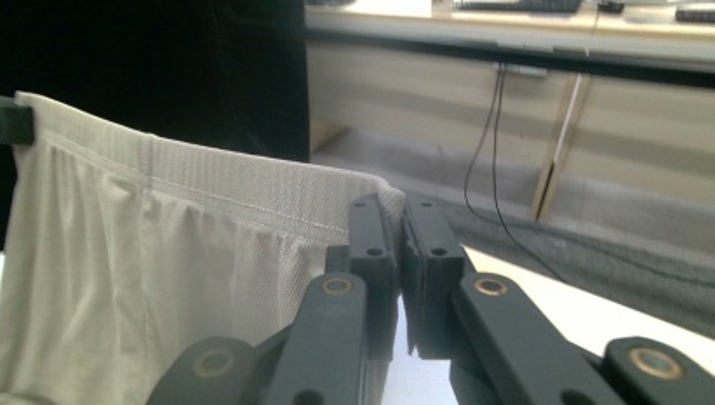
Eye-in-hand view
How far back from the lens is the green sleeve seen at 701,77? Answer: No green sleeve visible.
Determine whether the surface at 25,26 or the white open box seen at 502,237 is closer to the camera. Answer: Not in this picture.
